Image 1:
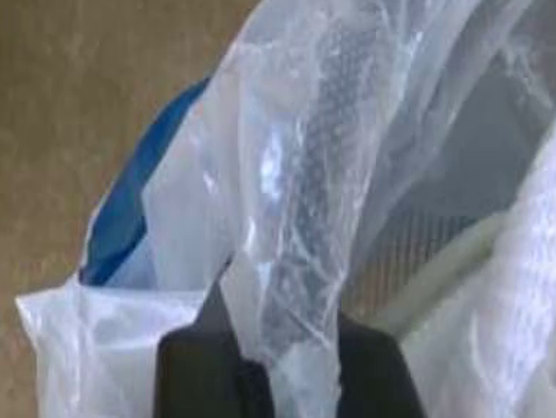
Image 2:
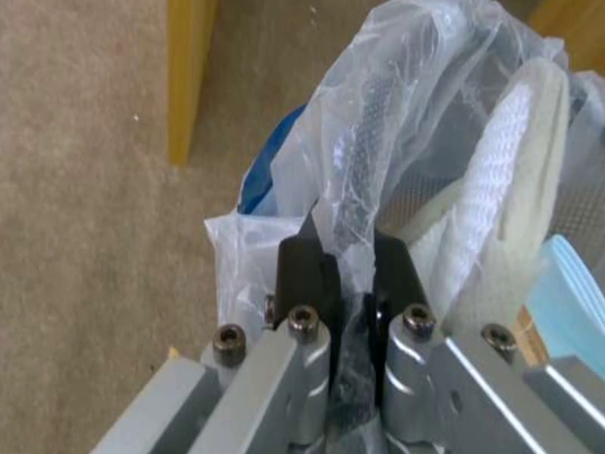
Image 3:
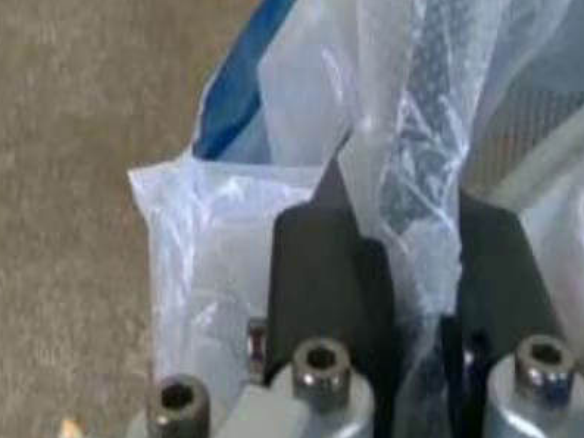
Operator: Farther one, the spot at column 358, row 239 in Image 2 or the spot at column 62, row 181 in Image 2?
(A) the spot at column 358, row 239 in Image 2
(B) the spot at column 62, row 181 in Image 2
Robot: (B) the spot at column 62, row 181 in Image 2
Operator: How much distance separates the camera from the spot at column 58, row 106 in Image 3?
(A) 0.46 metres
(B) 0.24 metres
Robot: (A) 0.46 metres
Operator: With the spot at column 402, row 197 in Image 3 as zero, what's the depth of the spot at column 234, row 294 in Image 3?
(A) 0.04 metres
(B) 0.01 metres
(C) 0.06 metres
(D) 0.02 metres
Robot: (A) 0.04 metres
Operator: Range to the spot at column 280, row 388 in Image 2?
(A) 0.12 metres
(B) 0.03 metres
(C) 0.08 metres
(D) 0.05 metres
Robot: (C) 0.08 metres
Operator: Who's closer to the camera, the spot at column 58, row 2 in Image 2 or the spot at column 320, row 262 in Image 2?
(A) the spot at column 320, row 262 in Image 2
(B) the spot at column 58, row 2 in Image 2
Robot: (A) the spot at column 320, row 262 in Image 2
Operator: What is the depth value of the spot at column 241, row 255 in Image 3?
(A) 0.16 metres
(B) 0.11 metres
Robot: (A) 0.16 metres
